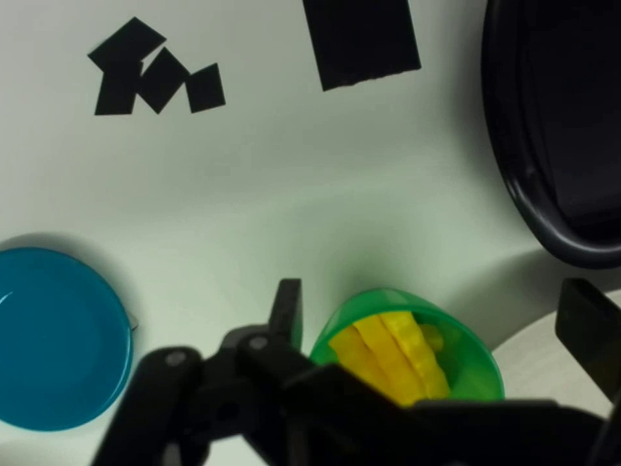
estimated depth of the green cup near column 469, row 352	196mm
d(the green cup near column 469, row 352, the blue round disc near column 39, row 340)	216mm
d(the spot at pixel column 248, row 202, the spot at pixel column 453, row 343)	121mm
distance camera to the blue round disc near column 39, row 340	256mm
farther from camera (the spot at pixel column 157, row 235 vs the spot at pixel column 453, row 343)	the spot at pixel column 157, row 235
viewer distance to the spot at pixel column 480, row 384	193mm
